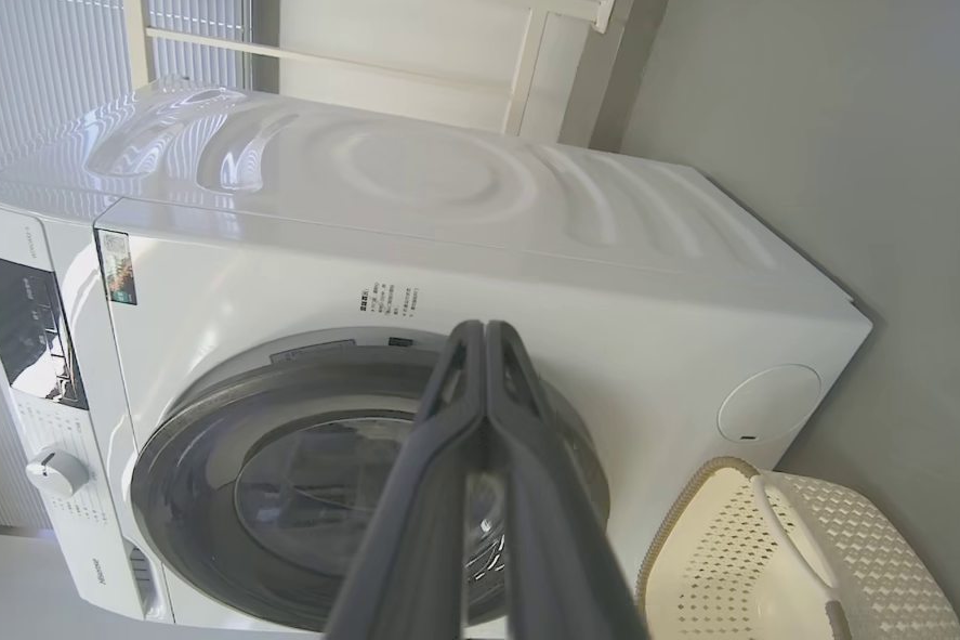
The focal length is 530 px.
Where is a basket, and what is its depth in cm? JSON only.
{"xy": [842, 578], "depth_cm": 36.1}
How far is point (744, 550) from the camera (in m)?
0.560
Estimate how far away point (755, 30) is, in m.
0.710
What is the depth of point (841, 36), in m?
0.564
